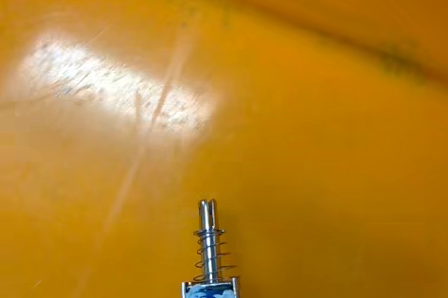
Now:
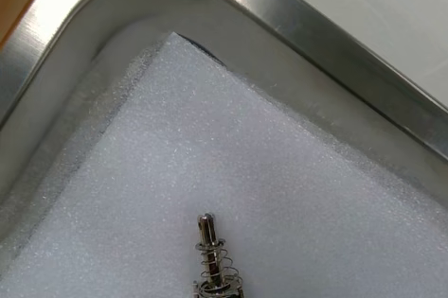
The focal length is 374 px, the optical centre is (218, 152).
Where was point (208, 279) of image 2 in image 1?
moved
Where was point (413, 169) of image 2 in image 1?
out of view
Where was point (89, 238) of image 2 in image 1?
out of view
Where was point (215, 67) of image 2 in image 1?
out of view
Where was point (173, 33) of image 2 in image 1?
out of view
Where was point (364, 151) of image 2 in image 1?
out of view
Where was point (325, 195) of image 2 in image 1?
out of view
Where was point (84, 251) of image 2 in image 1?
out of view
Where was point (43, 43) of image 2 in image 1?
out of view
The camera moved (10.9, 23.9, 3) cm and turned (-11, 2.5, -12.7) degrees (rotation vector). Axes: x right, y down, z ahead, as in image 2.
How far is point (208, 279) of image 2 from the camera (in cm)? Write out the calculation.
Match in image 1: it moved, so can't triangulate
Estimated depth ≈ 12.3 cm
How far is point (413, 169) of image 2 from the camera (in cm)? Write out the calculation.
Match in image 1: out of view, so can't triangulate
Estimated depth ≈ 11.8 cm
